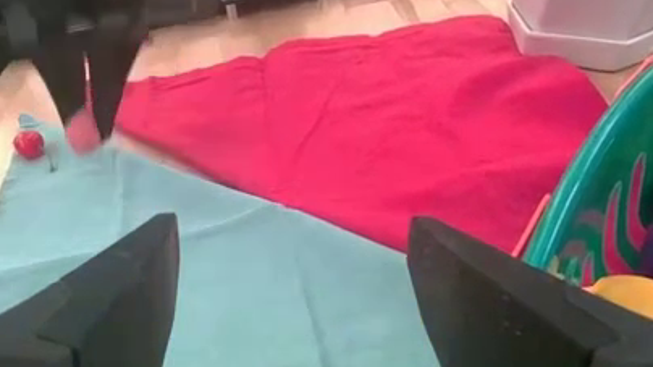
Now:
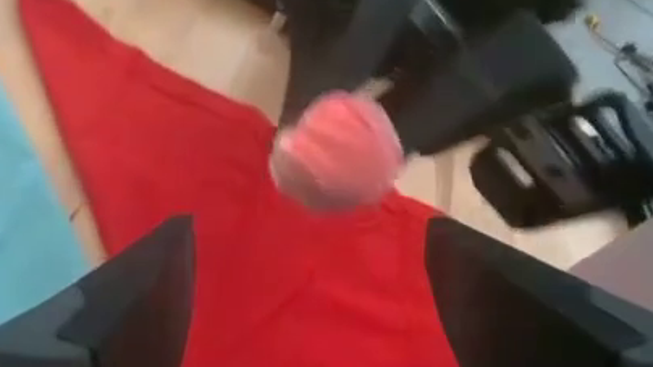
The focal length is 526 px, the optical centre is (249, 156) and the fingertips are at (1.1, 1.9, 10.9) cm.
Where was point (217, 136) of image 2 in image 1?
[226, 82]
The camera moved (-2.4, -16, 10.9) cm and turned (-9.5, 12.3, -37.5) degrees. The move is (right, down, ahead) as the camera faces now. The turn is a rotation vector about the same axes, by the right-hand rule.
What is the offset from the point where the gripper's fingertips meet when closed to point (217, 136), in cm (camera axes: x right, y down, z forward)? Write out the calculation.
Match in image 1: (226, 82)
Lens distortion: small
Corrected for the turn = (226, 82) rotated by (9.5, -12.3, 37.5) degrees = (198, -42)
Disparity in y = -42 - 136 = -178 px
Pixels from centre = -42 - 156 = -198 px
Depth = (focal length * move down - pixels from centre * move ahead) / disparity = (526 * (-16) - (-198) * 10.9) / (-178) = (-8416 - (-2158.2)) / (-178) = -6257.8 / (-178) = 35.2 cm
Right of the camera = (x - centre x) * depth / focal length = (217 - 249) * 35.2 / 526 = -2.1 cm
Down from the camera = (y - centre y) * depth / focal length = (136 - 156) * 35.2 / 526 = -1.3 cm
Offset = (right, down, depth) - fingertips = (-2.1, -1.3, 35.2) - (1.1, 1.9, 10.9) = (-3.2, -3.2, 24.3) cm
Would the fingertips close on that exact spot? no
